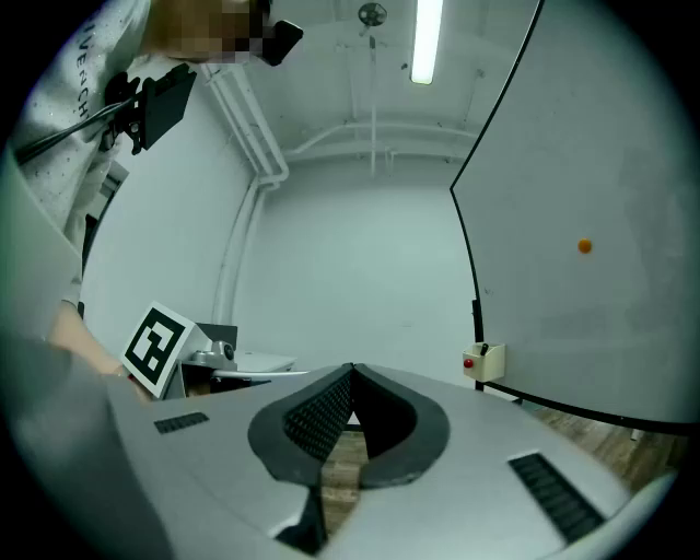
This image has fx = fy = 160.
The camera is separated from the surface at (412, 339) by 1.59 m.
The depth of the whiteboard marker @ (485, 350) is 0.44 m.
Measured from the camera, the surface at (471, 330) is 1.54 m away.
The picture puts the surface at (383, 217) at a depth of 1.96 m.
The distance between the camera and the surface at (374, 303) comes out to 1.72 m.
